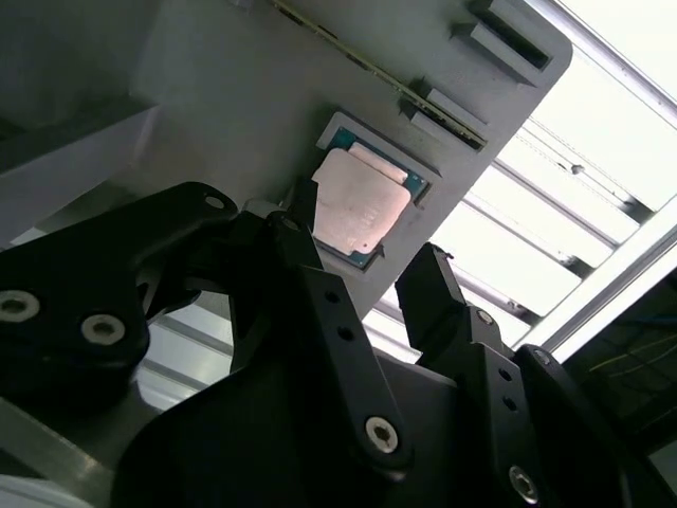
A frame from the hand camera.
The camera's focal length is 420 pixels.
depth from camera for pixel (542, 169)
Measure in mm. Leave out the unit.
205
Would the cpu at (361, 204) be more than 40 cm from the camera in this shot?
nope
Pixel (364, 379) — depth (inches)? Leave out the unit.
2.8
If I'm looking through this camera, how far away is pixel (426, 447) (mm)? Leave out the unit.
71
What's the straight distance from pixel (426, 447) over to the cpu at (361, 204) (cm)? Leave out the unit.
13.1
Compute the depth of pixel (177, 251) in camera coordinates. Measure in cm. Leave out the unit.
9.7
